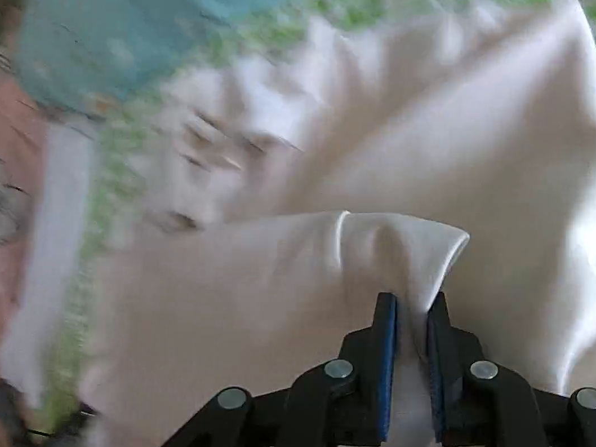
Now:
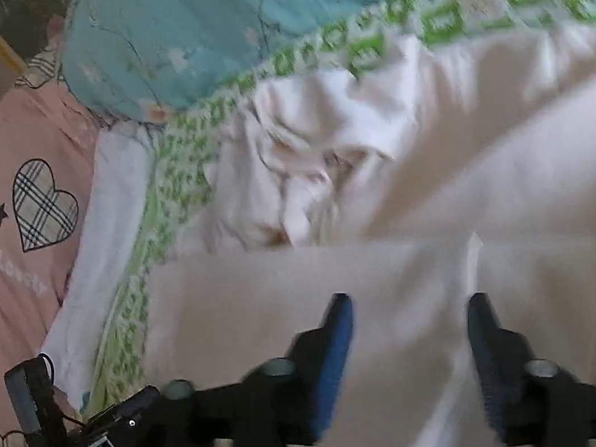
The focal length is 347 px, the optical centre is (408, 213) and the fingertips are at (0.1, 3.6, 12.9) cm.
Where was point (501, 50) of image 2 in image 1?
[408, 31]
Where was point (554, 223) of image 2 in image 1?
[442, 201]
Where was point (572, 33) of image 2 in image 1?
[480, 10]
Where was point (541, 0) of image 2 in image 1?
out of view
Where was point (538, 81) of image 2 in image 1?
[440, 59]
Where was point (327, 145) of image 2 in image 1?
[236, 132]
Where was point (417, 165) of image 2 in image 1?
[321, 150]
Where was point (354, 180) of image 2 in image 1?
[263, 167]
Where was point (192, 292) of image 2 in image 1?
[130, 283]
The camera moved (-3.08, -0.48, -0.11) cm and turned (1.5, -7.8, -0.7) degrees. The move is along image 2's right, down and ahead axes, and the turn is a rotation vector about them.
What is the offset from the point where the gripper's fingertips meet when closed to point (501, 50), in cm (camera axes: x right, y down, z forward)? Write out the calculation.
Same point in image 1: (408, 31)
Lens distortion: too large to triangulate
Estimated depth ≈ 20.2 cm
Right of the camera ≈ 6.0 cm
Down from the camera ≈ -10.6 cm
From the fingertips = (right, down, depth) - fingertips = (6.0, -10.6, 20.2) - (0.1, 3.6, 12.9) = (5.9, -14.2, 7.3) cm
If I closed now, would that point be between the fingertips? no
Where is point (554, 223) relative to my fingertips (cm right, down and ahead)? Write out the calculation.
Same point in image 1: (442, 201)
Lens distortion: too large to triangulate
Estimated depth ≈ 16.1 cm
Right of the camera ≈ 7.2 cm
Down from the camera ≈ 0.5 cm
From the fingertips = (right, down, depth) - fingertips = (7.2, 0.5, 16.1) - (0.1, 3.6, 12.9) = (7.1, -3.1, 3.2) cm
If I closed now, would that point be between the fingertips? no
